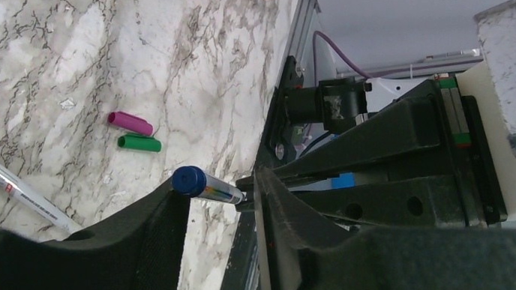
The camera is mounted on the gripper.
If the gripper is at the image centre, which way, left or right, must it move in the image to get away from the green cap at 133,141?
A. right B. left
A.
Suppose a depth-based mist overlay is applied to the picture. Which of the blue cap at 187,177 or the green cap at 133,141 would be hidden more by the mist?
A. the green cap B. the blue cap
A.
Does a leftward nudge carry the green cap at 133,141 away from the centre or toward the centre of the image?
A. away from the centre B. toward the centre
A.
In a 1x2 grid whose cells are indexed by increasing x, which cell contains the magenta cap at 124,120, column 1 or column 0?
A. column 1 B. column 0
B.
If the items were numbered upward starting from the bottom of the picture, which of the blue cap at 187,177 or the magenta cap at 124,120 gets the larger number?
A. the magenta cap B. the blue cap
A.
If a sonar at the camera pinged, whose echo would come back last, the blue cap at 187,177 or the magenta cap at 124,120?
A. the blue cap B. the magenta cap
B.
